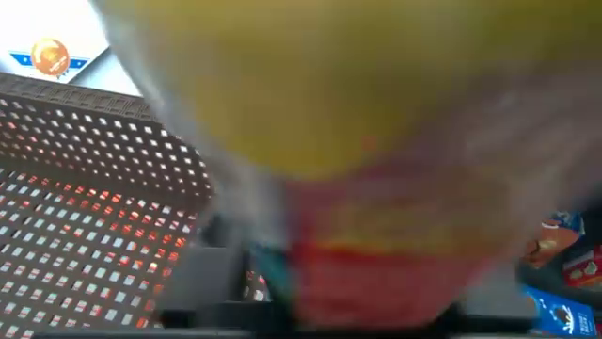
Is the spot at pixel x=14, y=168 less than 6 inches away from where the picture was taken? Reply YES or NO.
NO.
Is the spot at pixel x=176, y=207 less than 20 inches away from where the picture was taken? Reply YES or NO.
YES.
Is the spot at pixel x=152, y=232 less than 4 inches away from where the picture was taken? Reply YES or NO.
NO.
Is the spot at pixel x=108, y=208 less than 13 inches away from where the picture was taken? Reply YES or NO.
YES.
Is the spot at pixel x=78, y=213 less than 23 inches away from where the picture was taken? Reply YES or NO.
YES.
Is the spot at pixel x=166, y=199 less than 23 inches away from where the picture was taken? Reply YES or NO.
YES.
